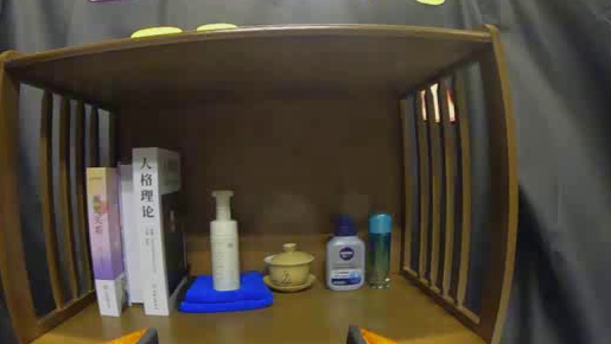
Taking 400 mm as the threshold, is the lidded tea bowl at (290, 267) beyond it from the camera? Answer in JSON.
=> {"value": true}
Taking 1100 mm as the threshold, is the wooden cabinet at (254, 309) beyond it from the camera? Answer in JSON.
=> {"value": false}
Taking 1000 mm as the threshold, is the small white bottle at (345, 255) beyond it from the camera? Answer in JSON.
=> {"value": false}
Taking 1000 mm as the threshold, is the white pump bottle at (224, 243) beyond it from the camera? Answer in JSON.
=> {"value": false}
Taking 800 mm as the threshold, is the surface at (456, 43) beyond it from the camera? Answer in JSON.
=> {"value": false}
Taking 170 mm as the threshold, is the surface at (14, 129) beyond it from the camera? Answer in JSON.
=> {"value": true}
